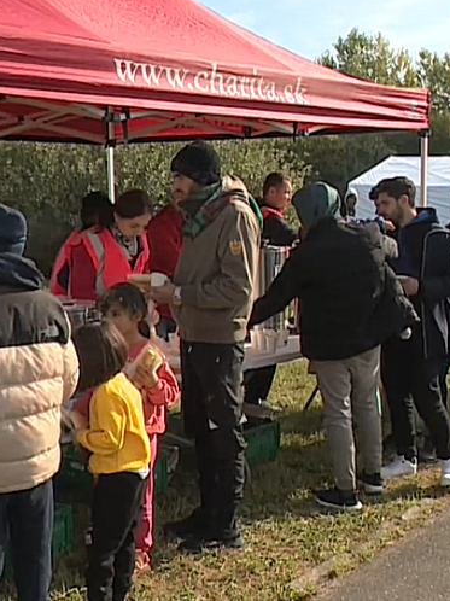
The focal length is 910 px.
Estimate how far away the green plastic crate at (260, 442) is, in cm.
551.2
